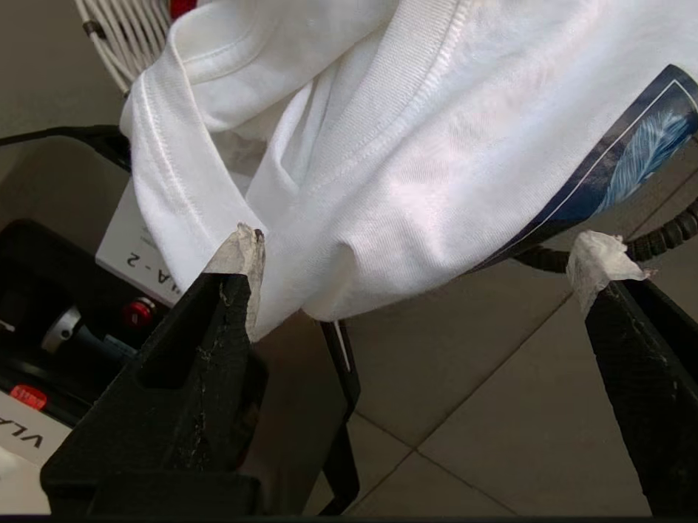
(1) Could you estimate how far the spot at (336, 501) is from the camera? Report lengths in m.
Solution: ~0.528 meters.
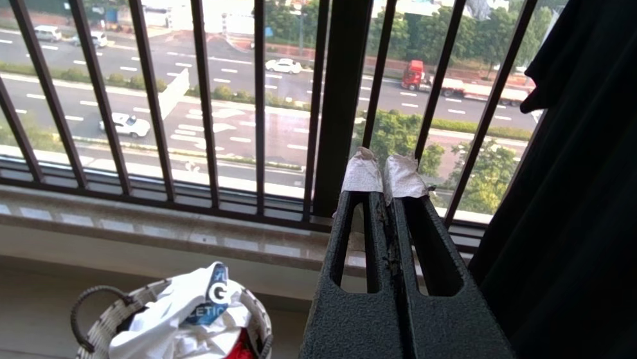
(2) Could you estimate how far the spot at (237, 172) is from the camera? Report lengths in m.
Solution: ~1.205 meters.
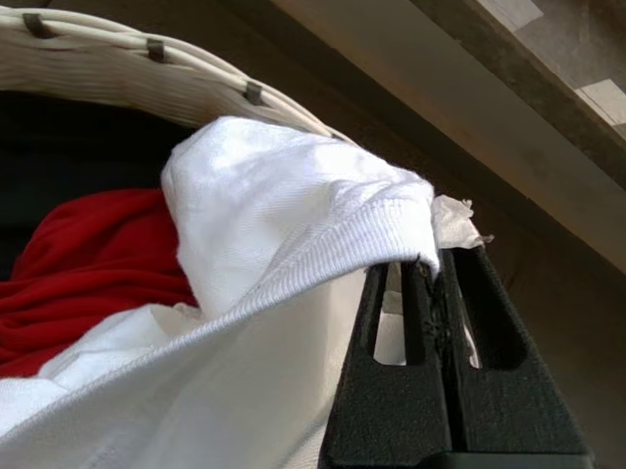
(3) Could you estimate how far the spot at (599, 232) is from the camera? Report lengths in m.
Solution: ~0.542 meters.
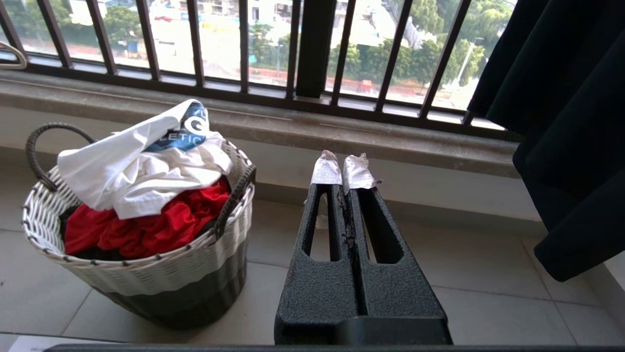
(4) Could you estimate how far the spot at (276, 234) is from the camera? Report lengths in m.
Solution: ~0.940 meters.
